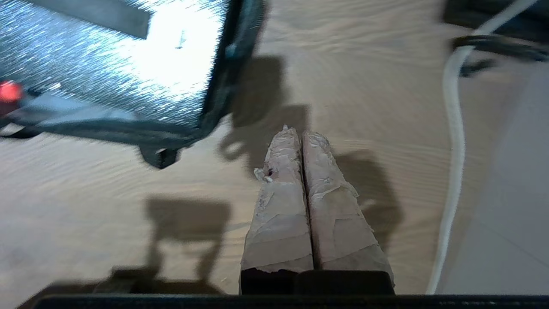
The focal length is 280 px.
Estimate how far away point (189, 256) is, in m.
0.494
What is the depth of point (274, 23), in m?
0.396
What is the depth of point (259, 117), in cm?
43.5
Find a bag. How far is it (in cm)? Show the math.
Pixel: (125, 65)
Edge pixels: (20, 84), (235, 84)
Apparent size = 235 - 20 = 215 px
Actual size ≈ 18.5 cm
Distance from the camera = focal length · actual size / apparent size = 280 · 18.5 / 215 = 24.1 cm
